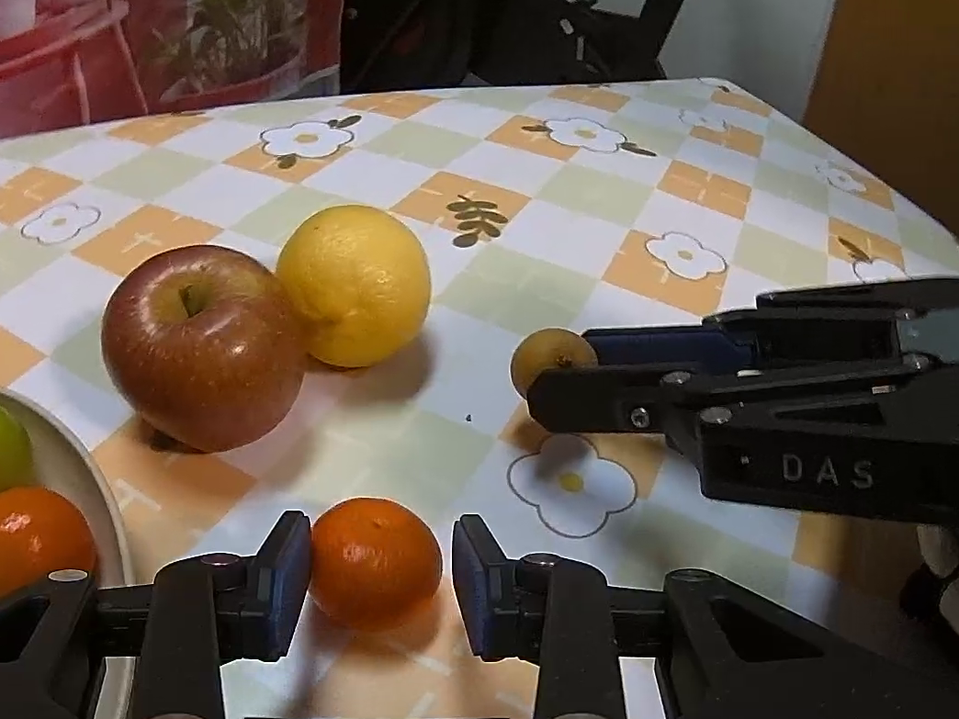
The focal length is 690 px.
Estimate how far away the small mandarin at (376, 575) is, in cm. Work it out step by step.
Physical size ≈ 3.1 cm
Endpoints: (374, 632), (379, 499)
Size in pixels = √((379 − 374)² + (632 − 499)²) = 133 px
Distance from the camera = focal length × physical size ÷ size in pixels = 690 × 3.1 ÷ 133 = 16.1 cm
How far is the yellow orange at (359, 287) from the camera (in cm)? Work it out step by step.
Physical size ≈ 5.5 cm
Endpoints: (328, 208), (388, 358)
Size in pixels = √((388 − 328)² + (358 − 208)²) = 162 px
Distance from the camera = focal length × physical size ÷ size in pixels = 690 × 5.5 ÷ 162 = 23.4 cm
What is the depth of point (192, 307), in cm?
19.8
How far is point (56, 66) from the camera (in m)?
0.790
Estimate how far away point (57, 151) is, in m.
0.397
